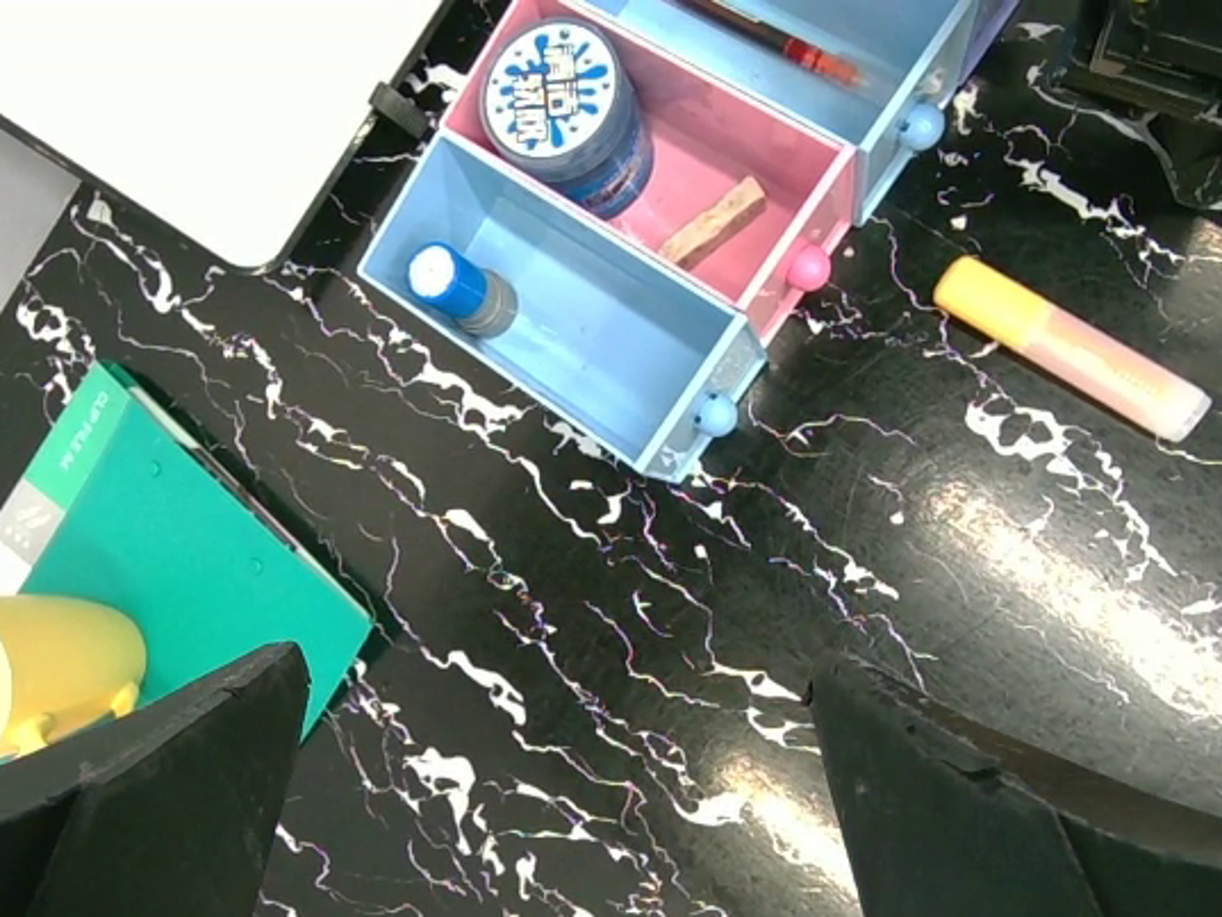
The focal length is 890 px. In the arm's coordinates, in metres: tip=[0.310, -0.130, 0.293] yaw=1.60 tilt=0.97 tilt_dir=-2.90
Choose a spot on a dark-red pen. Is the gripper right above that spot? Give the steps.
Dark-red pen: pixel (772, 35)
Spot straight below the gripper: (735, 640)
Error right in the image: about 0.019 m
Error up in the image: about 0.284 m
Image right, in the arm's axes = (cos(yaw), sin(yaw)) = (cos(1.60), sin(1.60)) = (-0.029, 1.000)
Image up, in the arm's axes = (-sin(yaw), cos(yaw)) = (-1.000, -0.029)
Move = error right * image right + error up * image up = 0.019 * (-0.029, 1.000) + 0.284 * (-1.000, -0.029) = (-0.285, 0.011) m
New position = tip + move = (0.310, -0.130) + (-0.285, 0.011) = (0.025, -0.119) m
Distance to move = sqrt((-0.285)^2 + 0.011^2) = 0.285 m
Lined up (within 0.02 m)? 0.285 >= 0.02, so no
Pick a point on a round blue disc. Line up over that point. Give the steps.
Round blue disc: pixel (563, 103)
Spot straight below the gripper: (735, 640)
Error right in the image: about -0.064 m
Error up in the image: about 0.227 m
Image right, in the arm's axes = (cos(yaw), sin(yaw)) = (cos(1.60), sin(1.60)) = (-0.029, 1.000)
Image up, in the arm's axes = (-sin(yaw), cos(yaw)) = (-1.000, -0.029)
Move = error right * image right + error up * image up = -0.064 * (-0.029, 1.000) + 0.227 * (-1.000, -0.029) = (-0.225, -0.071) m
New position = tip + move = (0.310, -0.130) + (-0.225, -0.071) = (0.085, -0.201) m
Distance to move = sqrt((-0.225)^2 + (-0.071)^2) = 0.236 m
Lined up to begin with (within 0.02 m)? 0.236 >= 0.02, so no
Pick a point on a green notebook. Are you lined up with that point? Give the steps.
Green notebook: pixel (183, 549)
Spot straight below the gripper: (735, 640)
Error right in the image: about -0.302 m
Error up in the image: about 0.044 m
Image right, in the arm's axes = (cos(yaw), sin(yaw)) = (cos(1.60), sin(1.60)) = (-0.029, 1.000)
Image up, in the arm's axes = (-sin(yaw), cos(yaw)) = (-1.000, -0.029)
Move = error right * image right + error up * image up = -0.302 * (-0.029, 1.000) + 0.044 * (-1.000, -0.029) = (-0.035, -0.303) m
New position = tip + move = (0.310, -0.130) + (-0.035, -0.303) = (0.275, -0.433) m
Distance to move = sqrt((-0.035)^2 + (-0.303)^2) = 0.305 m
Lined up (within 0.02 m)? 0.305 >= 0.02, so no
